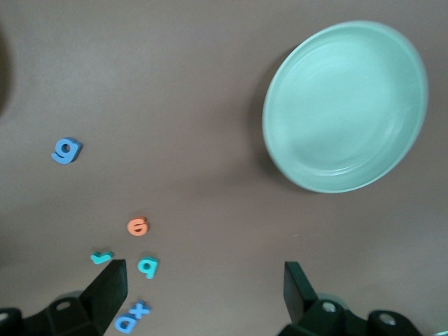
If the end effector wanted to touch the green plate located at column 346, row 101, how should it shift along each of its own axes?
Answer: right 16.3cm, up 12.3cm, forward 18.7cm
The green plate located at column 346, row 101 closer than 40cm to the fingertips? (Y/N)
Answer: Y
